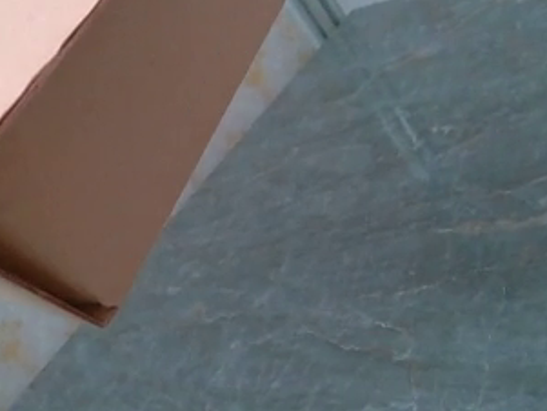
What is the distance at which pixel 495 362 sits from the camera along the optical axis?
14.92 inches

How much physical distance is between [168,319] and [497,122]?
1.012 ft

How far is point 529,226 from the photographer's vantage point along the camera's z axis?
44.1 cm

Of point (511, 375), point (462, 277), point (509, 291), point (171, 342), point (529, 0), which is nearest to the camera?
point (511, 375)

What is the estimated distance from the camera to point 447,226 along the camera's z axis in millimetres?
485

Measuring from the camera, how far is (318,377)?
1.471 ft

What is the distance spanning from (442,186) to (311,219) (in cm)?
11.8

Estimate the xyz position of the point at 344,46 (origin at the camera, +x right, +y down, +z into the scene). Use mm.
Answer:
(76, -174, 819)

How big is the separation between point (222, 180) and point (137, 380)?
0.854 ft

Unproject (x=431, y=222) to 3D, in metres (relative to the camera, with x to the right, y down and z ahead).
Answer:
(0.106, 0.013, 0.497)

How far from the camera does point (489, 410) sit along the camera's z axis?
14.14 inches

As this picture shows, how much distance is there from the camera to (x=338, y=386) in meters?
0.432

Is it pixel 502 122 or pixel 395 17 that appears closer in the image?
pixel 502 122

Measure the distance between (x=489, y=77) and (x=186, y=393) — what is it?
34.2cm

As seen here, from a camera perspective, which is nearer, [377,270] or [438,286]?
[438,286]

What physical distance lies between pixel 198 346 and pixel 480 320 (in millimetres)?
234

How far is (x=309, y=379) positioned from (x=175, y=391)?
5.04 inches

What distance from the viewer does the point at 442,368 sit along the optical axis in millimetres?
397

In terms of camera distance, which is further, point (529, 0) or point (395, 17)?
point (395, 17)

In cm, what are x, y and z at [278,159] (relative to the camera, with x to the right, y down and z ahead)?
(0.4, -4.4, 71.4)

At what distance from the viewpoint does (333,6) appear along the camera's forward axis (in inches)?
35.31

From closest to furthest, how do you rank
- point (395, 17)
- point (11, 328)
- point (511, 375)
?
point (511, 375), point (11, 328), point (395, 17)

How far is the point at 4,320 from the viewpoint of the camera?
69.4 centimetres
